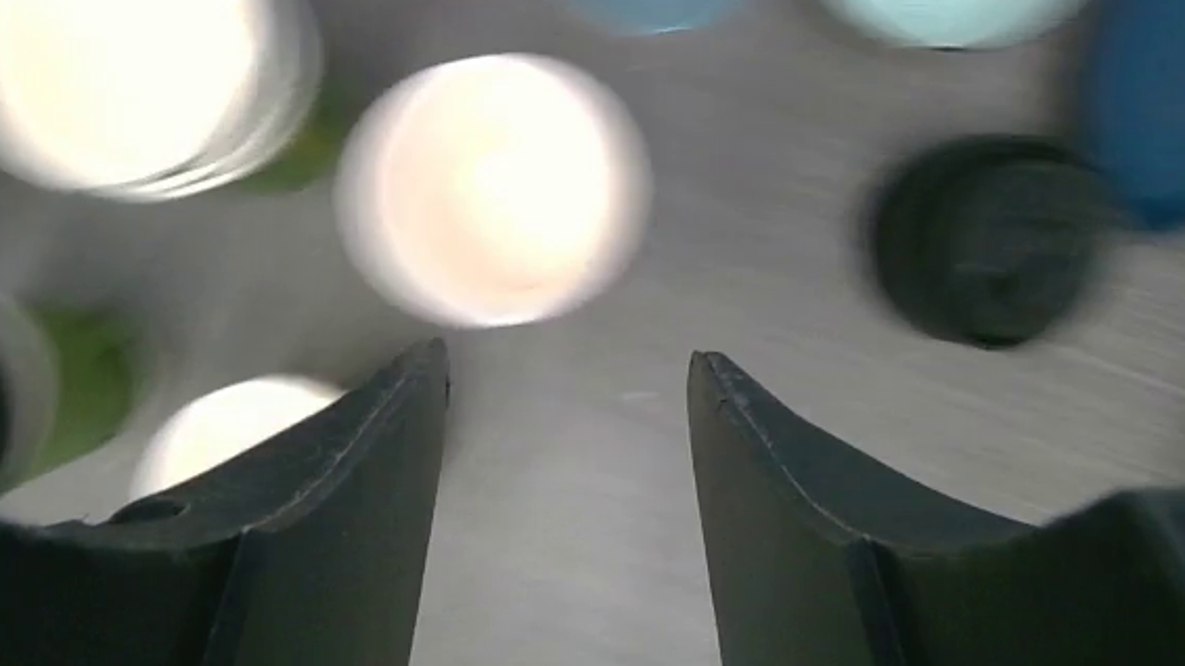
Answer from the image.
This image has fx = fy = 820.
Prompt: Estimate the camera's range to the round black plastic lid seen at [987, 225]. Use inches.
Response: About 12.1 in.

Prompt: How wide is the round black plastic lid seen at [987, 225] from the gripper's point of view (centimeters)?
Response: About 8.2 cm.

